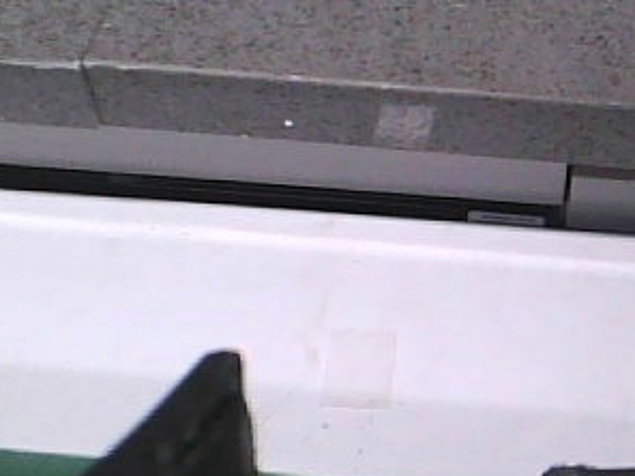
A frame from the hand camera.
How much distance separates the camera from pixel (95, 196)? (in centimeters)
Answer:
about 57.3 cm
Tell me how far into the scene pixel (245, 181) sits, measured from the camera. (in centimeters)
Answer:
about 55.5 cm
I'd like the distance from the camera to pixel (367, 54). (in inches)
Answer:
about 18.9 in
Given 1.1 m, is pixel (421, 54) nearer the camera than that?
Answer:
yes
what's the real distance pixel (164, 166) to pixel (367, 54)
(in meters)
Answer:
about 0.129 m
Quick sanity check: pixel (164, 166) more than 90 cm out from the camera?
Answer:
no
